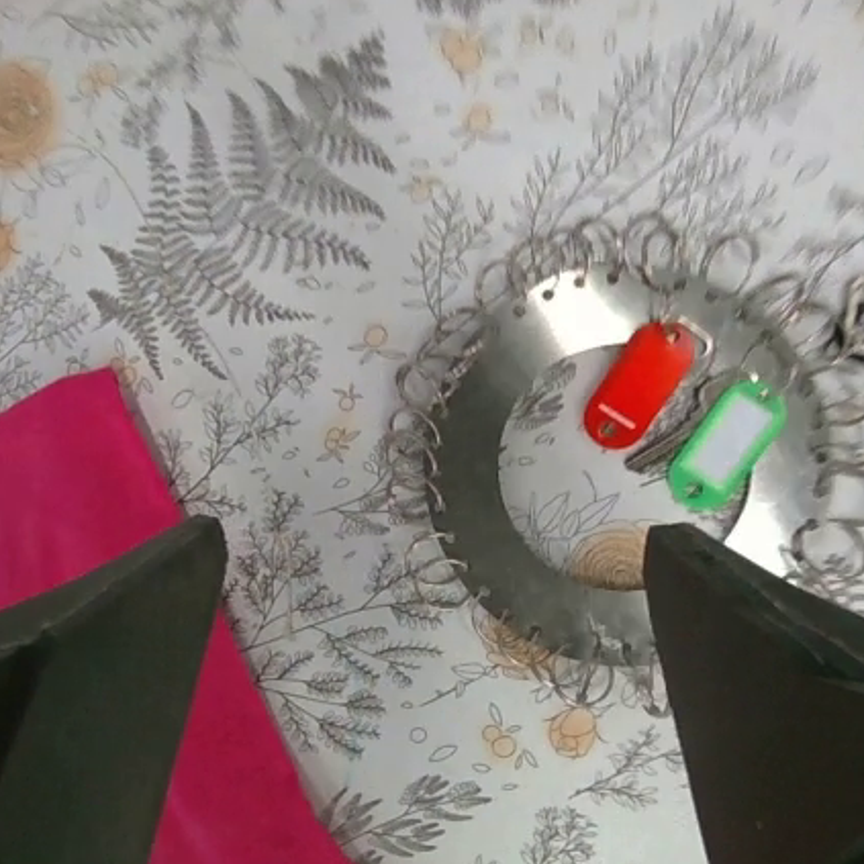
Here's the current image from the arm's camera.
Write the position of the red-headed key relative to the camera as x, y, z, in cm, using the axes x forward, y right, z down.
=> [27.0, 6.9, -2.5]
